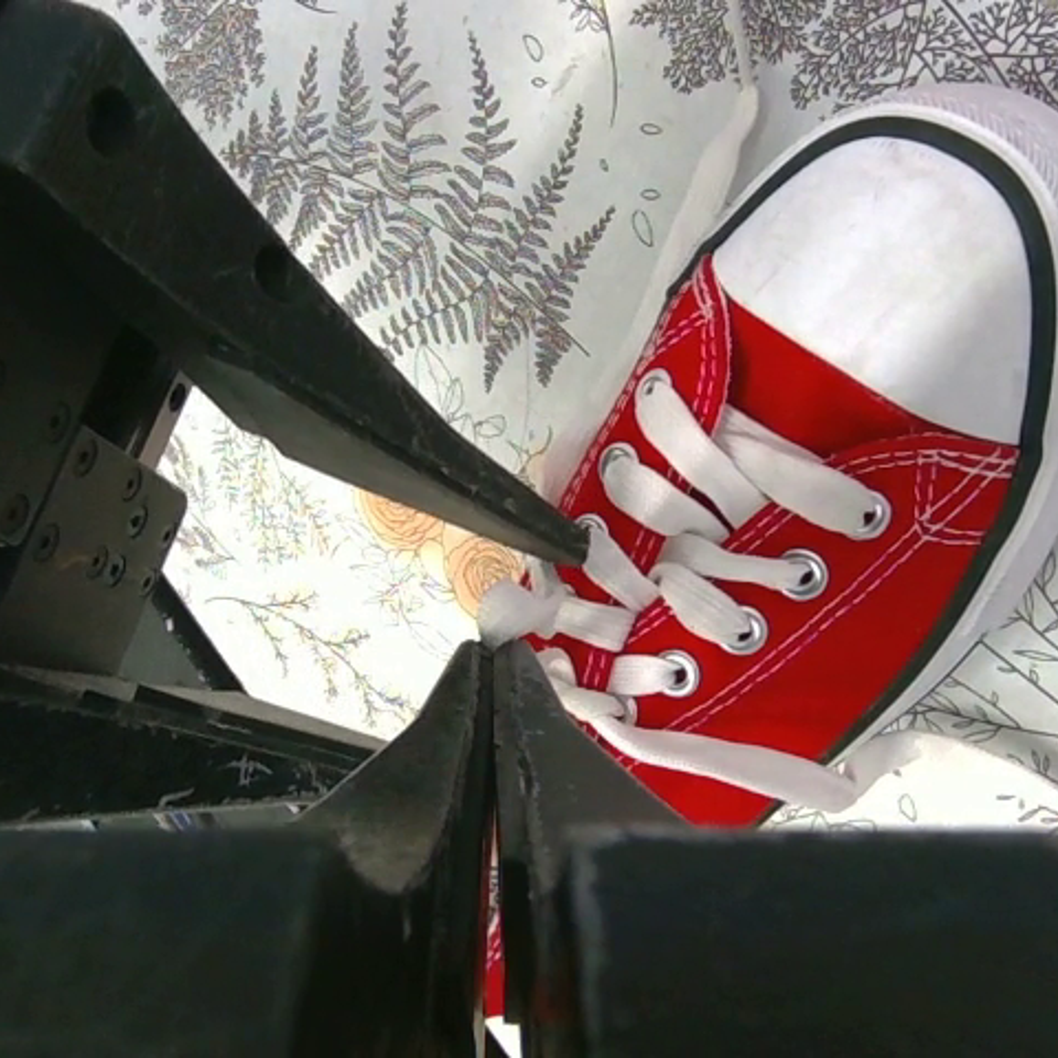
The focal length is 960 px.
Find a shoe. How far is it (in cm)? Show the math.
Pixel: (825, 483)
Edge pixels: (655, 333), (1037, 567)
Apparent span = √((1037 - 655)² + (567 - 333)²) = 448 px
Physical span ≈ 8.4 cm
Distance from the camera = focal length × physical span / apparent span = 960 × 8.4 / 448 = 18.0 cm
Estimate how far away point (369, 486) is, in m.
0.179
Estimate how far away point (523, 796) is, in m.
0.084
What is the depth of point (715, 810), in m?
0.207
